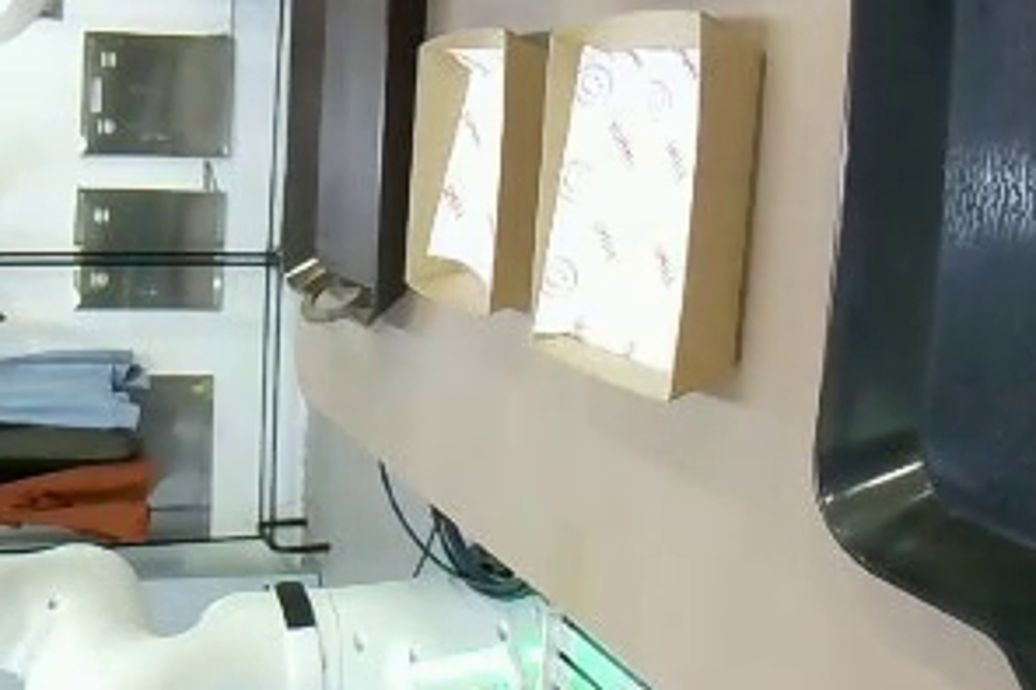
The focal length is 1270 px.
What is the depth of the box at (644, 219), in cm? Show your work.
Actual size ~ 14.9 cm
Opposite edges: (632, 389), (659, 12)
Apparent size = sqrt((659 - 632)**2 + (389 - 12)**2) = 378 px
Depth = focal length * actual size / apparent size = 1270 * 14.9 / 378 = 50.1 cm
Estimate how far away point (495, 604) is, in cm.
100.0
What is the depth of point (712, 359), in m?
0.468
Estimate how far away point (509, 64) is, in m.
0.599
